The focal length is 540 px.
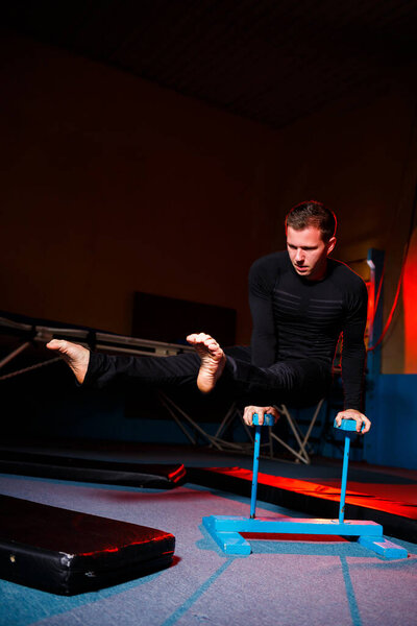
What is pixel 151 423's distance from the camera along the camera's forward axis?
595 centimetres

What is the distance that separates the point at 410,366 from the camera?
17.2 ft

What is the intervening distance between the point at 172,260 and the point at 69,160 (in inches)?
61.4

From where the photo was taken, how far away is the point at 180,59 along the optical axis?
5918 millimetres

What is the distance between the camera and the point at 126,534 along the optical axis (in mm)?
1395

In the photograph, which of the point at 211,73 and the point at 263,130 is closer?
the point at 211,73

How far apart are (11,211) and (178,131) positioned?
2275 mm

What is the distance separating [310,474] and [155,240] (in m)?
3.35

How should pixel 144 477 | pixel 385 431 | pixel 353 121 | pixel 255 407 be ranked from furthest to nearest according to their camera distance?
pixel 353 121 → pixel 385 431 → pixel 144 477 → pixel 255 407

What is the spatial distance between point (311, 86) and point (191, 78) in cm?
138

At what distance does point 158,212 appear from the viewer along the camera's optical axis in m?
6.28

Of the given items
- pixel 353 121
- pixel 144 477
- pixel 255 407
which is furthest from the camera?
pixel 353 121

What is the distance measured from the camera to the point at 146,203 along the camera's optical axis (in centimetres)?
620

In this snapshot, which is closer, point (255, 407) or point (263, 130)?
point (255, 407)

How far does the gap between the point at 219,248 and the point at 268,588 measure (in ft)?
18.1

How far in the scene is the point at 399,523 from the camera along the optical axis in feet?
6.67

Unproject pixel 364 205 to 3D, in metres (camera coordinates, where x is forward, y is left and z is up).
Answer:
(5.98, -1.71, 1.19)

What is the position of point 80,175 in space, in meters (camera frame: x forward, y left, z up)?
(5.80, 1.36, 1.46)

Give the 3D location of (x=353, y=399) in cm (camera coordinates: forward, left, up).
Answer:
(220, -59, -35)

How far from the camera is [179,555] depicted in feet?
5.23

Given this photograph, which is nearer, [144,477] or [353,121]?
[144,477]

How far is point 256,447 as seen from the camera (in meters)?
1.96

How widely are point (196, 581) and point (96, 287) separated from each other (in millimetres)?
4675
